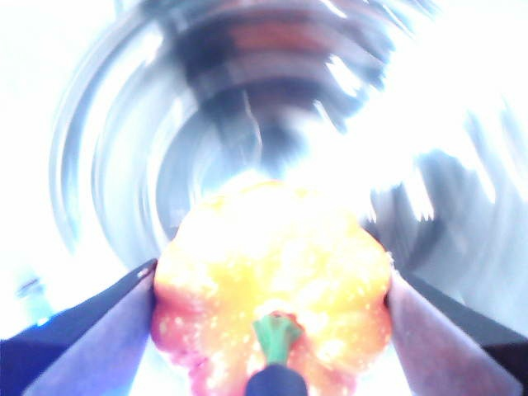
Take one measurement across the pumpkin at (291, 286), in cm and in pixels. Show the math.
Actual size ≈ 7.4 cm
Opposite edges: (154, 286), (388, 286)
Size in pixels = 388 − 154 = 234 px
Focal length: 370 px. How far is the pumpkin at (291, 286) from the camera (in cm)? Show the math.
Depth = focal length × actual size ÷ size in pixels = 370 × 7.4 ÷ 234 = 11.7 cm
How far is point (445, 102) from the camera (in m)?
0.221
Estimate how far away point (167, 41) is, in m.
0.225
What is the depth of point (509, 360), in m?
0.074
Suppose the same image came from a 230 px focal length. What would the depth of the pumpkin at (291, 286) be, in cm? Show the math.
Depth = focal length × actual size ÷ size in pixels = 230 × 7.4 ÷ 234 = 7.3 cm
